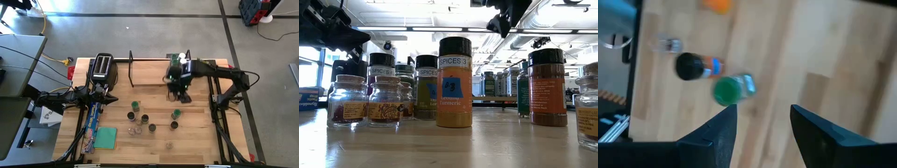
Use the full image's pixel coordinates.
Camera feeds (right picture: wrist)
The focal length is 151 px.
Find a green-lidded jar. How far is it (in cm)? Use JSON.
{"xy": [732, 91], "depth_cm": 21.6}
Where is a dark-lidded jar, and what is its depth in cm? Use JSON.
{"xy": [690, 66], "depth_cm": 23.2}
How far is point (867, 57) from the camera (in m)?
0.264
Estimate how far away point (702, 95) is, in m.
0.348
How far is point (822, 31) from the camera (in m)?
0.277
